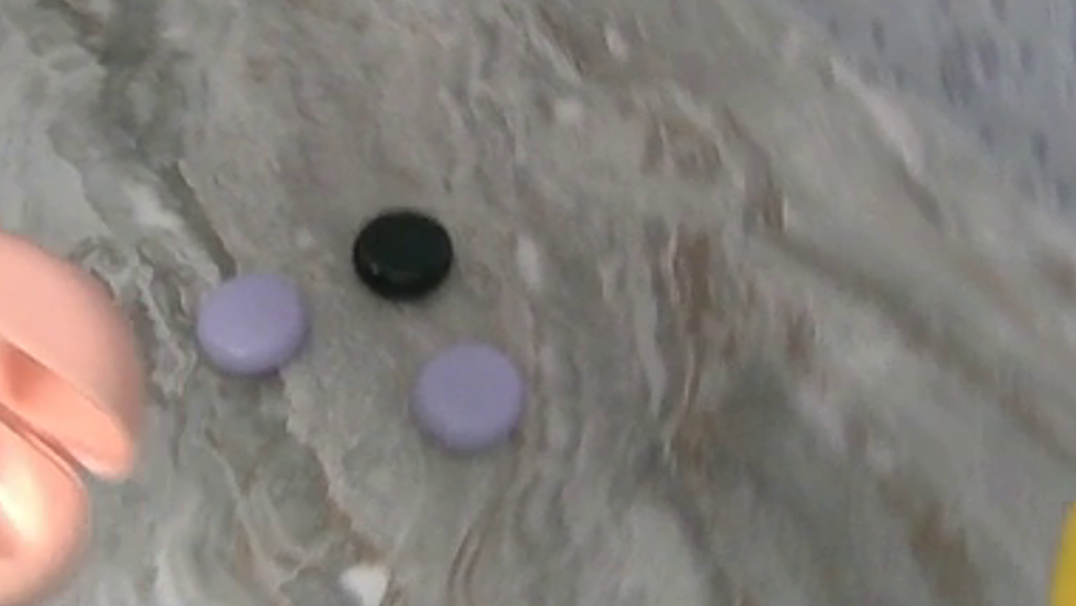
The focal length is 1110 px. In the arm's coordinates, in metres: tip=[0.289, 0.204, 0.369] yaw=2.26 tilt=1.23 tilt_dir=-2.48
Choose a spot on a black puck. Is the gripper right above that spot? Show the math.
Black puck: pixel (403, 244)
Spot straight below the gripper: below the picture
Error right in the picture ≈ -0.022 m
Error up in the picture ≈ 0.306 m
Picture right, in the arm's axes = (cos(yaw), sin(yaw)) = (cos(2.26), sin(2.26)) = (-0.636, 0.772)
Picture up, in the arm's axes = (-sin(yaw), cos(yaw)) = (-0.772, -0.636)
Move = error right * picture right + error up * picture up = -0.022 * (-0.636, 0.772) + 0.306 * (-0.772, -0.636) = (-0.222, -0.212) m
Goal = tip + move = (0.289, 0.204) + (-0.222, -0.212) = (0.067, -0.008) m
Length of the move = sqrt((-0.222)^2 + (-0.212)^2) = 0.307 m
Lined up (within 0.02 m)? 0.307 >= 0.02, so no
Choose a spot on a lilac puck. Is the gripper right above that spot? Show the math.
Lilac puck: pixel (468, 400)
Spot straight below the gripper: below the picture
Error right in the picture ≈ 0.011 m
Error up in the picture ≈ 0.222 m
Picture right, in the arm's axes = (cos(yaw), sin(yaw)) = (cos(2.26), sin(2.26)) = (-0.636, 0.772)
Picture up, in the arm's axes = (-sin(yaw), cos(yaw)) = (-0.772, -0.636)
Move = error right * picture right + error up * picture up = 0.011 * (-0.636, 0.772) + 0.222 * (-0.772, -0.636) = (-0.178, -0.133) m
Goal = tip + move = (0.289, 0.204) + (-0.178, -0.133) = (0.111, 0.071) m
Length of the move = sqrt((-0.178)^2 + (-0.133)^2) = 0.222 m
Lined up (within 0.02 m)? 0.222 >= 0.02, so no
